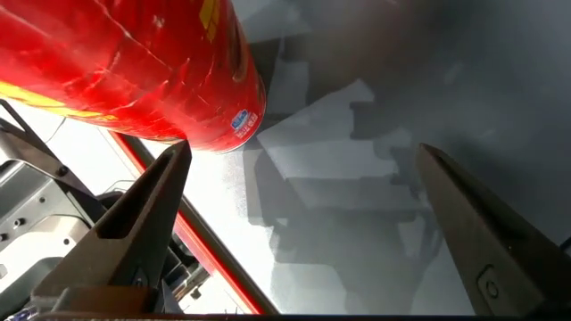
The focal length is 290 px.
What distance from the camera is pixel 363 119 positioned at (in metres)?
0.20

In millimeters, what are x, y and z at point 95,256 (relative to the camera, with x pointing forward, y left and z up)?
(72, 47, -24)

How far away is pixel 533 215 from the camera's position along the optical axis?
19.4 cm

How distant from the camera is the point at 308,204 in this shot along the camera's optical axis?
19.4 cm

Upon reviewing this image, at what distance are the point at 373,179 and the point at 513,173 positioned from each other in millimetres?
96

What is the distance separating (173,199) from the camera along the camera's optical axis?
106 millimetres

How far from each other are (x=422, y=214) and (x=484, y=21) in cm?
14.3

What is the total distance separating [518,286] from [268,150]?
0.15m

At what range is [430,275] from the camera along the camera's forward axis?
191 millimetres

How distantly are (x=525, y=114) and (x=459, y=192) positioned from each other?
0.16 m

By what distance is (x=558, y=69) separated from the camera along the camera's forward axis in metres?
0.20

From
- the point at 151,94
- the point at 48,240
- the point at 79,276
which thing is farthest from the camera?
the point at 48,240

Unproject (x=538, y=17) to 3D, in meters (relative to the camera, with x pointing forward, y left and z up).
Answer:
(0.204, -0.179, 0.101)

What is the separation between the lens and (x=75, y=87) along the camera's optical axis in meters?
0.07

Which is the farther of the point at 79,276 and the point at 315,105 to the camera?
the point at 315,105

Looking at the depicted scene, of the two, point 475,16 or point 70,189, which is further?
point 70,189

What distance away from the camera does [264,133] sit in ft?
0.65

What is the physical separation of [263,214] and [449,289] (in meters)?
0.13

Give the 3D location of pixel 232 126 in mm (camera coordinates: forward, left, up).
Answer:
(156, 28, 18)

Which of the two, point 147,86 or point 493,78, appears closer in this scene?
point 147,86

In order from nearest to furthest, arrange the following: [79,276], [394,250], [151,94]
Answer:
[79,276] → [151,94] → [394,250]

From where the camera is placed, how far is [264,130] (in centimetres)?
19.9

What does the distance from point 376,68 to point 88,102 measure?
17.5 cm
